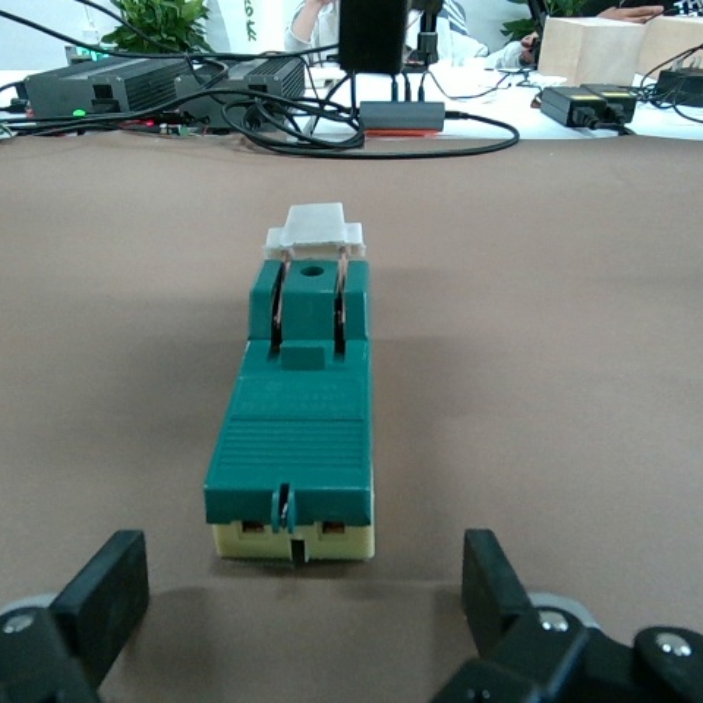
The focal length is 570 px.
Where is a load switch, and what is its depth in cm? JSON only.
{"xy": [296, 423], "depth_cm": 16.3}
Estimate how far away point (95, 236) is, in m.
0.365
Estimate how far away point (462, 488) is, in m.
0.179
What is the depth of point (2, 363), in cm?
24.2
